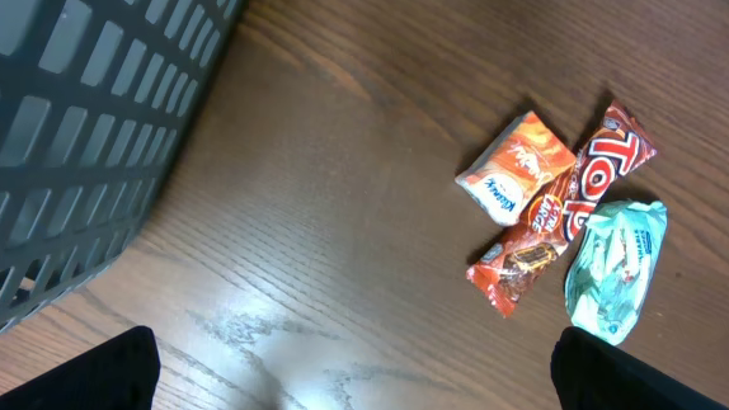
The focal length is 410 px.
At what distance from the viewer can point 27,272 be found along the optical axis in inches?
7.22

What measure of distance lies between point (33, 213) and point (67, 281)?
8.1 cm

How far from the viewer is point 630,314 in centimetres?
31.2

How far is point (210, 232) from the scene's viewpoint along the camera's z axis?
33.3 cm

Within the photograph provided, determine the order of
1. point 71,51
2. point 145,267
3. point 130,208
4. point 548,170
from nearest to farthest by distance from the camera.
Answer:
point 71,51 < point 130,208 < point 548,170 < point 145,267

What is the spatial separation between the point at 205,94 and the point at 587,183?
0.303 metres

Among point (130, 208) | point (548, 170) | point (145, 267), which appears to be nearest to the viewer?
point (130, 208)

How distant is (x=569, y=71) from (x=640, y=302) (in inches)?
7.34

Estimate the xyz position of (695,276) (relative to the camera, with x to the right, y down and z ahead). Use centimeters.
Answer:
(27.4, 5.9, 34.6)

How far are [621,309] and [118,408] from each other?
1.092ft

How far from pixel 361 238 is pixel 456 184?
0.088 m

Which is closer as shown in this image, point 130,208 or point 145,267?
point 130,208

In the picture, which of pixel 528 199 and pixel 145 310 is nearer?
pixel 528 199

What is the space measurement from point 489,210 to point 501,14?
0.158 meters

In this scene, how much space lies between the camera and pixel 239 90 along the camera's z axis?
326 mm

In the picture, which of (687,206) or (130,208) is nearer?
(130,208)

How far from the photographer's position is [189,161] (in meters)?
0.328

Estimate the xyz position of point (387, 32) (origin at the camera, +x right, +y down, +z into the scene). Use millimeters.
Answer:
(18, -137, 328)

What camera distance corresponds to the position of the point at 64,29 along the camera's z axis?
0.134 m

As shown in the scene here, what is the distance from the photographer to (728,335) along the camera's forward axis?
35.0 centimetres

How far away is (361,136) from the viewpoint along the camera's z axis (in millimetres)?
331

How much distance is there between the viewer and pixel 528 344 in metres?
0.346

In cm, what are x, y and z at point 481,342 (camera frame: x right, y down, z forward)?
(9.7, 11.4, 34.5)
